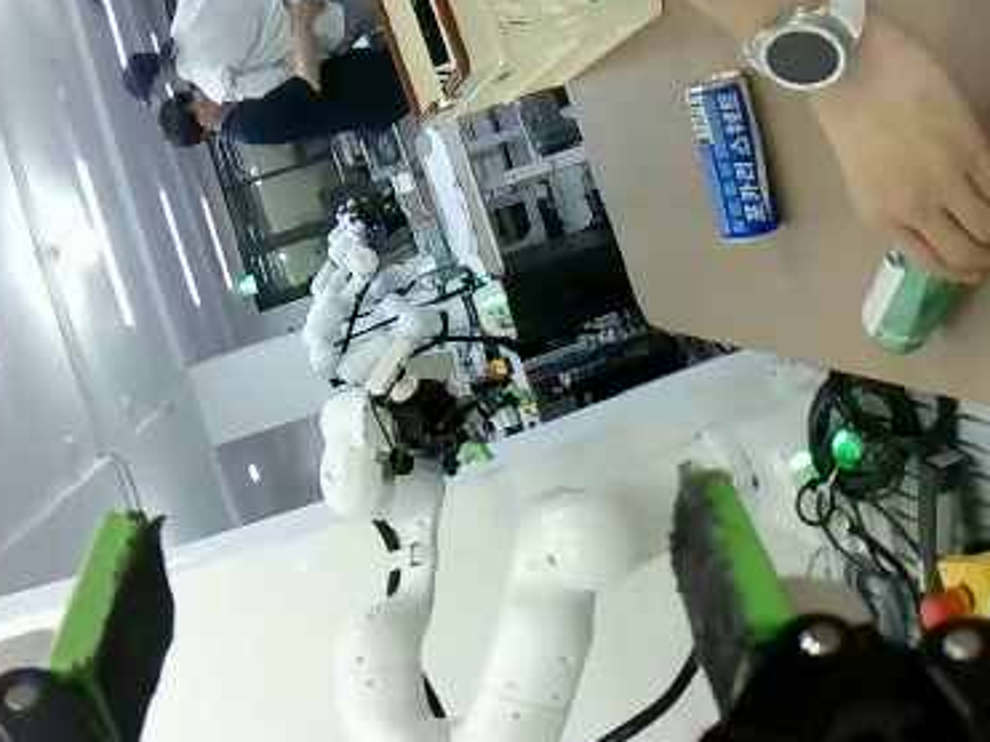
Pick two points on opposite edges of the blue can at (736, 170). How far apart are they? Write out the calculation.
Physical span ≈ 13.5 cm
Opposite edges: (713, 81), (754, 239)
Span in pixels = √((754 - 713)² + (239 - 81)²) = 163 px
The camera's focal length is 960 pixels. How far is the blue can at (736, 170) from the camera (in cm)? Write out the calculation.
Depth = focal length × physical span / span in pixels = 960 × 13.5 / 163 = 79.5 cm
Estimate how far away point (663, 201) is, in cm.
106.1
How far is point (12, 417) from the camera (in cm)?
315.2
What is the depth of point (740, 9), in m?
0.45
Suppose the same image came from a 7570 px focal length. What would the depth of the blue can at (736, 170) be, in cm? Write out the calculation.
Depth = focal length × physical span / span in pixels = 7570 × 13.5 / 163 = 627.0 cm
